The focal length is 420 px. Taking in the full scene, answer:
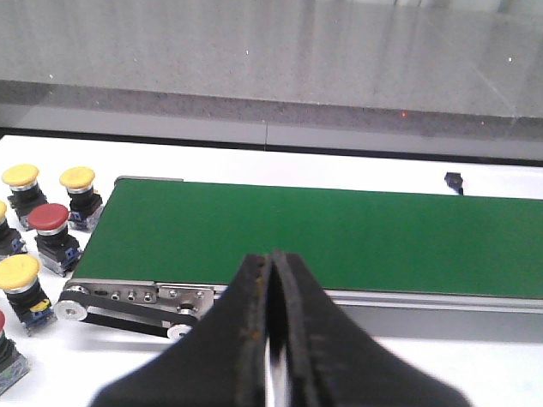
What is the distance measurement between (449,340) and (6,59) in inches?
28.95

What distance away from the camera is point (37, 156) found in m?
0.63

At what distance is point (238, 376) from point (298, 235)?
1.258 feet

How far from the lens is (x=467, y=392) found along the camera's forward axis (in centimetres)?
40.1

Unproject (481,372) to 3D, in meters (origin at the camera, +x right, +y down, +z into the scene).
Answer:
(0.202, 0.162, 0.416)

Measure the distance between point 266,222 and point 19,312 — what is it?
0.25 m

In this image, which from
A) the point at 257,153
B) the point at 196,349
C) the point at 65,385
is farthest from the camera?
the point at 257,153

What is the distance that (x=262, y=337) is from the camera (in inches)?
3.03

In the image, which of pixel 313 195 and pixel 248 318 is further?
pixel 313 195

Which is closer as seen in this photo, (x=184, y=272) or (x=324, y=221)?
(x=184, y=272)

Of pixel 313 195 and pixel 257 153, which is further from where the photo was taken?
pixel 257 153

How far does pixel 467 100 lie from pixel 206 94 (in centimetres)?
40.6

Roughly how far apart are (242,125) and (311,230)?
270 mm

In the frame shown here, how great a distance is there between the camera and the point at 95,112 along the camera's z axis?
645 mm

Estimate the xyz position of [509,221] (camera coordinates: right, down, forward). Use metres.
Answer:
(0.269, 0.020, 0.480)

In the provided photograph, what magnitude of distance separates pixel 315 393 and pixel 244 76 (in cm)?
65.5

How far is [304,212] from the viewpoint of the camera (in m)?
0.47

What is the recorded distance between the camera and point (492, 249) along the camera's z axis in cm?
44.5

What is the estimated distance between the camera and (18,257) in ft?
1.28

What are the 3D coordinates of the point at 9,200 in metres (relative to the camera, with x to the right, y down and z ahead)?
(-0.306, -0.004, 0.495)

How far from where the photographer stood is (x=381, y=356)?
70mm

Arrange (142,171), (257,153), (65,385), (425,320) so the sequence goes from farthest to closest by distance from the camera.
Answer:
(257,153) > (142,171) > (425,320) > (65,385)

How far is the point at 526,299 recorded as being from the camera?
40.4 centimetres
